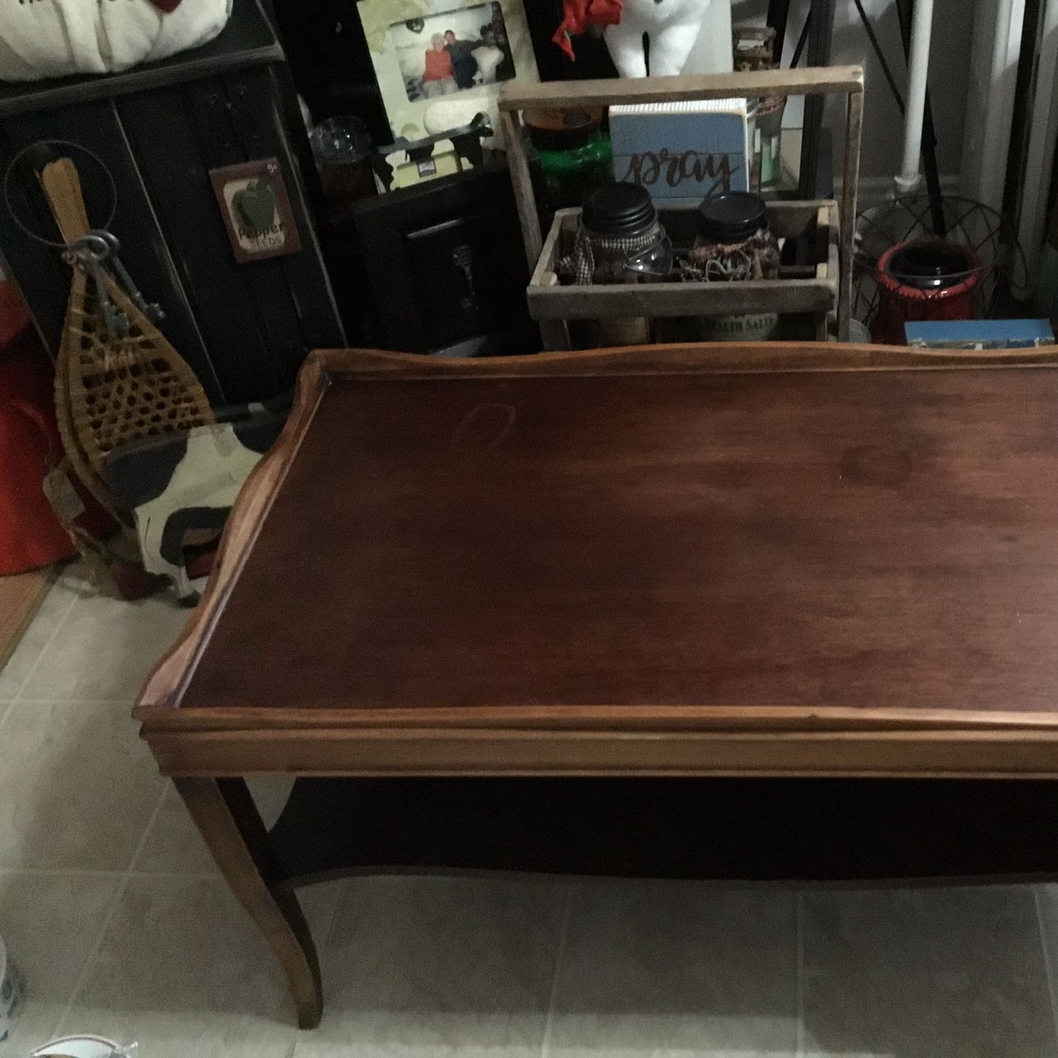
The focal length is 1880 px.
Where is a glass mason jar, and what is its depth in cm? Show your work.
Location: (620, 251)
Opposite edges: (617, 184), (624, 344)
Span in the image = √((624 − 617)² + (344 − 184)²) = 160 px
True span ≈ 15.8 cm
Depth = focal length × true span / span in the image = 1880 × 15.8 / 160 = 185.7 cm
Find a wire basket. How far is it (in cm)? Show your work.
Location: (953, 229)
Opposite edges: (856, 243), (1020, 250)
Span in the image = √((1020 − 856)² + (250 − 243)²) = 164 px
True span ≈ 20.5 cm
Depth = focal length × true span / span in the image = 1880 × 20.5 / 164 = 235.0 cm
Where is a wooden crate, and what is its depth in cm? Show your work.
Location: (682, 300)
Opposite edges: (519, 208), (854, 222)
Span in the image = √((854 − 519)² + (222 − 208)²) = 335 px
True span ≈ 32.9 cm
Depth = focal length × true span / span in the image = 1880 × 32.9 / 335 = 184.6 cm
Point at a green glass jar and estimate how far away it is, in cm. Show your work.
Location: (571, 153)
Opposite edges: (565, 109), (577, 205)
Span in the image = √((577 − 565)² + (205 − 109)²) = 97 px
True span ≈ 10.2 cm
Depth = focal length × true span / span in the image = 1880 × 10.2 / 97 = 197.7 cm
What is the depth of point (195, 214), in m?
1.896
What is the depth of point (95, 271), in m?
1.878
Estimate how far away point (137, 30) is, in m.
1.766
